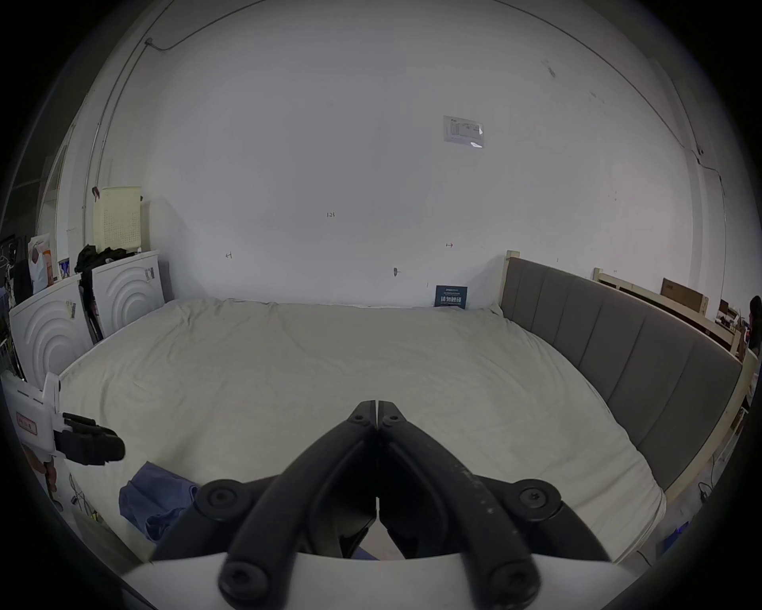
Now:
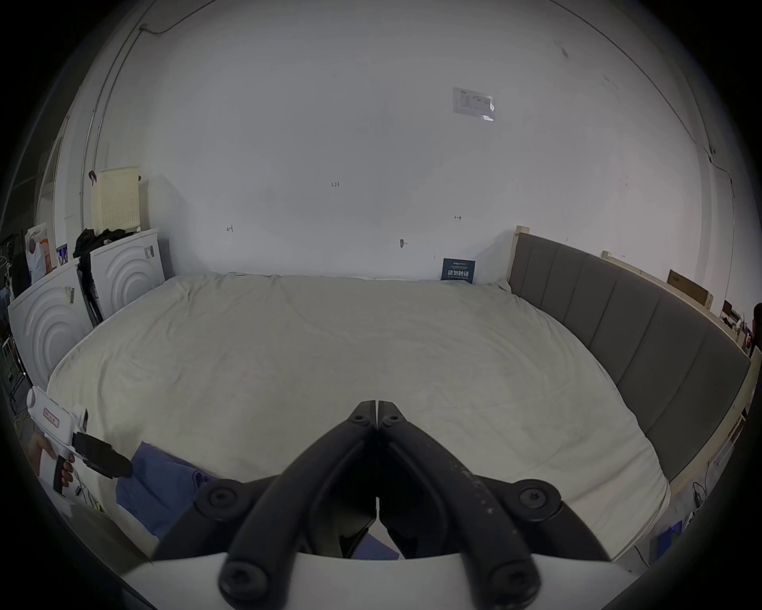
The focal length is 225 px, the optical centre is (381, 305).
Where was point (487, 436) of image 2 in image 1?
[475, 458]
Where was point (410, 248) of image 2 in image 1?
[403, 276]
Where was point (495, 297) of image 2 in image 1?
[487, 322]
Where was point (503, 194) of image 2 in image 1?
[493, 219]
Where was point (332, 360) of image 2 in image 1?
[328, 388]
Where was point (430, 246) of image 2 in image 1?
[422, 273]
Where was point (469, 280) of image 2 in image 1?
[462, 306]
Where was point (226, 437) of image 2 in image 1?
[228, 459]
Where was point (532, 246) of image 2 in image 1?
[522, 270]
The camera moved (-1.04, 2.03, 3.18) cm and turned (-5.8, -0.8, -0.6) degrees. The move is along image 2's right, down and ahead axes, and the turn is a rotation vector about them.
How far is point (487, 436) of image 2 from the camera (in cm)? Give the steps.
In image 1: (475, 458)
Lens distortion: too large to triangulate
Estimated depth: about 32.8 cm
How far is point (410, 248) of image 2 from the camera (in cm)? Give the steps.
In image 1: (403, 276)
Lens distortion: small
With the camera's turn undone = (403, 276) rotated by (5.8, 0.8, 0.6) degrees = (407, 253)
Parallax in y = 253 - 248 = 5 px, too small to triangulate
Estimated depth: about 109.9 cm
